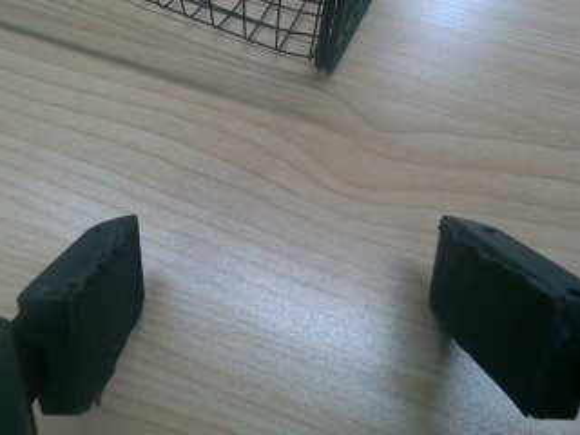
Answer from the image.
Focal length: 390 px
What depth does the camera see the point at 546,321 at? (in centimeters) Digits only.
6.5
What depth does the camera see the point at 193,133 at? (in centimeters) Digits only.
12.8
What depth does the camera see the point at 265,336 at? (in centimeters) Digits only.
9.9
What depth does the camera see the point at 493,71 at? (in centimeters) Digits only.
15.3
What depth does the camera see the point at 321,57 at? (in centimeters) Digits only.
14.1
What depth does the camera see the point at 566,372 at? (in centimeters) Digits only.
6.7
